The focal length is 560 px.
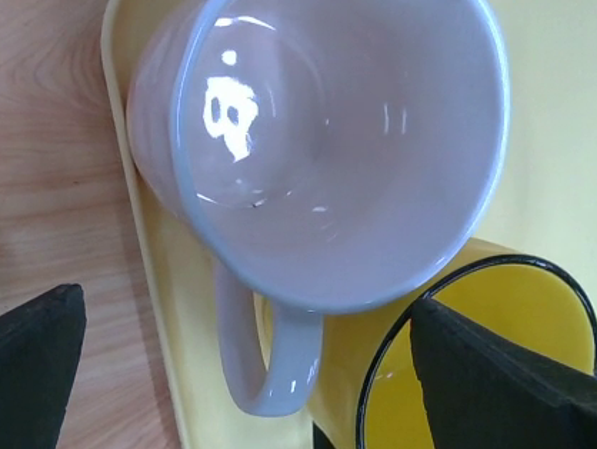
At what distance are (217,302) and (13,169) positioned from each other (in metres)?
0.08

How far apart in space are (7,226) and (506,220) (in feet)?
0.70

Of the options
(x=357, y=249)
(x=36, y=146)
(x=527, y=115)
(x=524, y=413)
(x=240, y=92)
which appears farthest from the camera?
(x=527, y=115)

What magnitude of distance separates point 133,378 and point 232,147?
0.10 m

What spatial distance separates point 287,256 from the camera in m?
0.16

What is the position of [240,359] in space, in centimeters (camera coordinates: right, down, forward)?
(-1.7, 4.0, 16.4)

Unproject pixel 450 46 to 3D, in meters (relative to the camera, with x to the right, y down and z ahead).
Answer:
(0.038, -0.045, 0.146)

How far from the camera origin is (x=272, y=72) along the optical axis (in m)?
0.21

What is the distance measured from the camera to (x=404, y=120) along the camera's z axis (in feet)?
0.56

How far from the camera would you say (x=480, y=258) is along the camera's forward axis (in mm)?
158

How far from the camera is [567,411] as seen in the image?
7.9cm

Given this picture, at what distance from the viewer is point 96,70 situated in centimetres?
18.5

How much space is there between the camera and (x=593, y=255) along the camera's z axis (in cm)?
29.9

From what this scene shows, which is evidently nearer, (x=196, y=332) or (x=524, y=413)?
(x=524, y=413)

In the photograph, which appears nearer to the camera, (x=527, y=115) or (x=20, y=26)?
(x=20, y=26)

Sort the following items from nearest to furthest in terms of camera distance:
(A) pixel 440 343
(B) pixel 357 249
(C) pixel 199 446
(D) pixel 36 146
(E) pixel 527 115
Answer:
(A) pixel 440 343
(B) pixel 357 249
(D) pixel 36 146
(C) pixel 199 446
(E) pixel 527 115

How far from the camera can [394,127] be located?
0.574 ft

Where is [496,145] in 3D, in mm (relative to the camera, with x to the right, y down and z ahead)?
(49, -20, 146)

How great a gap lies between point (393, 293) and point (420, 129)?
0.05 m

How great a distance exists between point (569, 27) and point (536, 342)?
0.15m

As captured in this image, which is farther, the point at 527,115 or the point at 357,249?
the point at 527,115

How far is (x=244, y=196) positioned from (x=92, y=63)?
7.1 cm

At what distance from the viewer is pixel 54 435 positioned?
12.4cm
